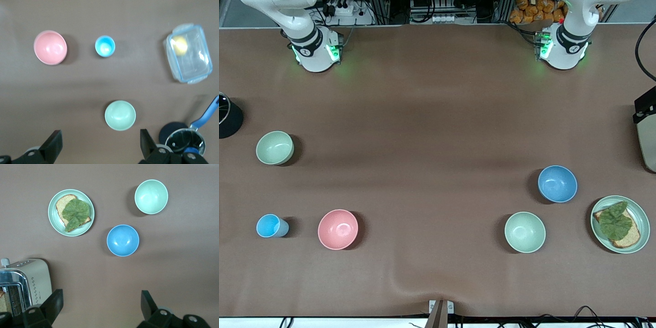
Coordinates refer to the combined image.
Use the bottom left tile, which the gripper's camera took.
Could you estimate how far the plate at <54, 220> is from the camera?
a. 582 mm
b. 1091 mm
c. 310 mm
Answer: a
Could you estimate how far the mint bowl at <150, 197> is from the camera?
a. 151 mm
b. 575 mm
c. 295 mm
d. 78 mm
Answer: b
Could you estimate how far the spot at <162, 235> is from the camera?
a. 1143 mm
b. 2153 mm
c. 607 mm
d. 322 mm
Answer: c
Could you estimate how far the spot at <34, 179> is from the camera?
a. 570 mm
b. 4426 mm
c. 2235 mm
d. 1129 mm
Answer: a
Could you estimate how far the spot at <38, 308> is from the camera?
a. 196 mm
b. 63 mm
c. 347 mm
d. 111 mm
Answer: d
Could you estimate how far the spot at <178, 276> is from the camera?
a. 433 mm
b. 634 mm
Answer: b
